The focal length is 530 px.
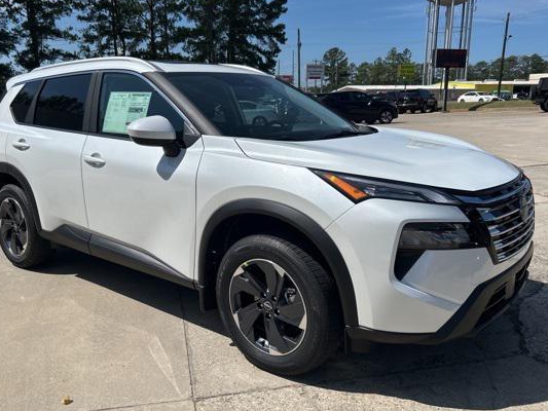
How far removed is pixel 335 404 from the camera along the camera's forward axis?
9.00ft

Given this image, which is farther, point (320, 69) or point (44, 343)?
point (320, 69)

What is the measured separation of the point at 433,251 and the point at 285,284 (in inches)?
31.1

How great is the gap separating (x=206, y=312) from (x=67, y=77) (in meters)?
2.13

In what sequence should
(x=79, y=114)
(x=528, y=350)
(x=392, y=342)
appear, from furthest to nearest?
1. (x=79, y=114)
2. (x=528, y=350)
3. (x=392, y=342)

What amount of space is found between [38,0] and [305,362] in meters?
46.4

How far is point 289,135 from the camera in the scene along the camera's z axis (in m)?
3.30

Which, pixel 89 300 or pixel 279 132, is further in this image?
pixel 89 300

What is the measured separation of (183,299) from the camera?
161 inches

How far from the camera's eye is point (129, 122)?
11.7 feet

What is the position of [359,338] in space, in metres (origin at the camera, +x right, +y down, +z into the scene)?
(0.42, 0.65, 2.61)

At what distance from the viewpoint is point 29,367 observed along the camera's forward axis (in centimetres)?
305

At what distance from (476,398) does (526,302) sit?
4.77 ft

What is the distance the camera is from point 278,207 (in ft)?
8.85

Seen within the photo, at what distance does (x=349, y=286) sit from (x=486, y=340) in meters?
1.40

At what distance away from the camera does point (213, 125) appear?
317 cm

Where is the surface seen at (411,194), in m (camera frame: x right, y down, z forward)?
(0.63, -0.05, 2.47)

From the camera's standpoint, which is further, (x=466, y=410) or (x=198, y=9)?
(x=198, y=9)

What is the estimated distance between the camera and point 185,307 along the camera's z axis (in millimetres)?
3928

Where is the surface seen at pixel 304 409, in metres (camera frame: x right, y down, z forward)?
(0.16, 1.04, 2.69)

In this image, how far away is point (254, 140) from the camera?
2.97 metres

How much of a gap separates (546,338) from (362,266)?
172 centimetres

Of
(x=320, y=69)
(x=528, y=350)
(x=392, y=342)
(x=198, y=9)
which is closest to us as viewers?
(x=392, y=342)
